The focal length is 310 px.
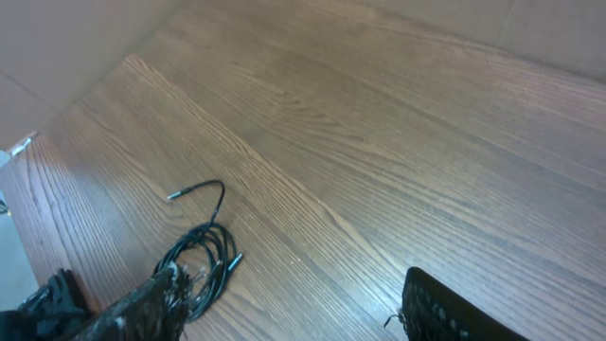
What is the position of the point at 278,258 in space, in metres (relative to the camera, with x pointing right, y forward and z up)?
(-0.030, 0.438, -0.127)

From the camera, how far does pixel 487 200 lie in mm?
397

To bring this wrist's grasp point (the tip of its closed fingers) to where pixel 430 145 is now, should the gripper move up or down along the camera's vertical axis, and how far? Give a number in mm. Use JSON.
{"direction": "up", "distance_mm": 69}

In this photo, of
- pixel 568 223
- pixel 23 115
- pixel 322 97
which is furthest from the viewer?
pixel 23 115

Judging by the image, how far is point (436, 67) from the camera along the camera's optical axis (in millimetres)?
510

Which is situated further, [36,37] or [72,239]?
[36,37]

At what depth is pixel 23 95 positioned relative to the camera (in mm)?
685

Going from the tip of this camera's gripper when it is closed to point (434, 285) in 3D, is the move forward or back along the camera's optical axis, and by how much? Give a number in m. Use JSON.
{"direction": "back", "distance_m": 0.017}

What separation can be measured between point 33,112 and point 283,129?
624 mm

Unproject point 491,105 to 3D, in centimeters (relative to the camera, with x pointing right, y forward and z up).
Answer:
(28.5, 45.3, 9.4)

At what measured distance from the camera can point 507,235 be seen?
0.372 m

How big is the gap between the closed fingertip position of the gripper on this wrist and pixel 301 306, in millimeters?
338

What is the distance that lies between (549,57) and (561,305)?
347 mm

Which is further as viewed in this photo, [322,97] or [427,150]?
[322,97]

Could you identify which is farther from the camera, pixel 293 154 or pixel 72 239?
pixel 72 239

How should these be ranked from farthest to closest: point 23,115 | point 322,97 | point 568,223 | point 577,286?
point 23,115, point 322,97, point 568,223, point 577,286

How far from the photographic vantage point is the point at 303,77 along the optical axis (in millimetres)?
584

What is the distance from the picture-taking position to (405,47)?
0.548 meters

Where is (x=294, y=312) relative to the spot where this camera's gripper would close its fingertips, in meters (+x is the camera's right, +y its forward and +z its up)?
(-0.008, 0.305, -0.152)

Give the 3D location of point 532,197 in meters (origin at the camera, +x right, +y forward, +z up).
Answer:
(0.293, 0.383, -0.036)

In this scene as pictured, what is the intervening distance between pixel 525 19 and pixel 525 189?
0.813 ft

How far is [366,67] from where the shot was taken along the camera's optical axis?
1.812 ft

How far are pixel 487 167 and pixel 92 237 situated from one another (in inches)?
25.85

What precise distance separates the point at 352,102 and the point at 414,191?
0.617 ft

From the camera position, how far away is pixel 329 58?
0.587 metres

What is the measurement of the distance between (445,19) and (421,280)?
0.571 m

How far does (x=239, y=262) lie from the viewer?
1.480ft
